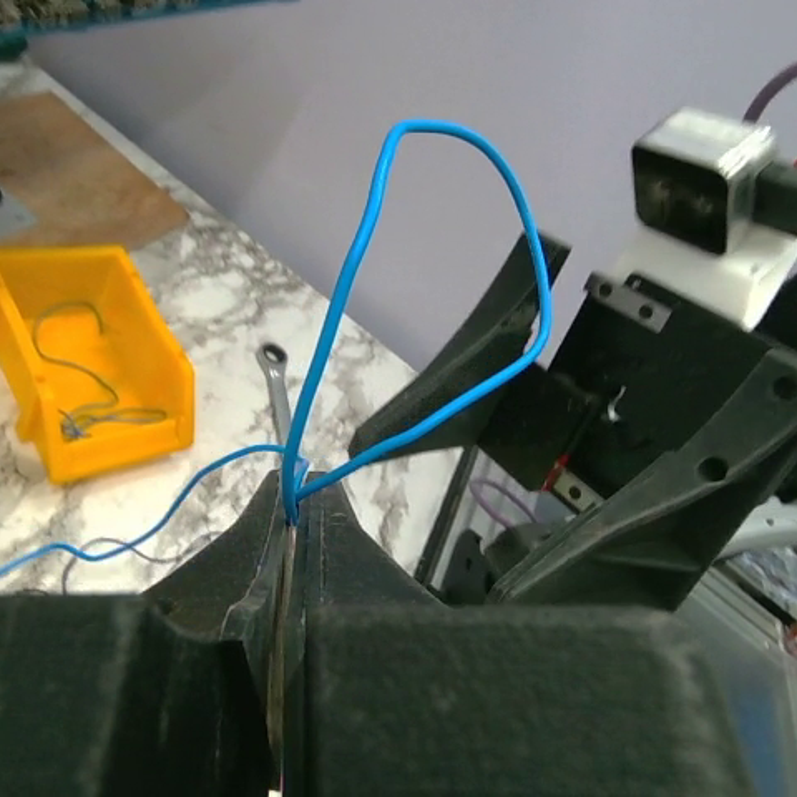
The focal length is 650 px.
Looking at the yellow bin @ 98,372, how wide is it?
Around 12.5 centimeters, I'd say.
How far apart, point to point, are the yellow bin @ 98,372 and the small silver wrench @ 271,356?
Approximately 18.6 centimeters.
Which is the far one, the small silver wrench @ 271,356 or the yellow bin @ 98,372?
The small silver wrench is more distant.
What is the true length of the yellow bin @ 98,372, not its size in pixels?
Approximately 18.7 centimeters.
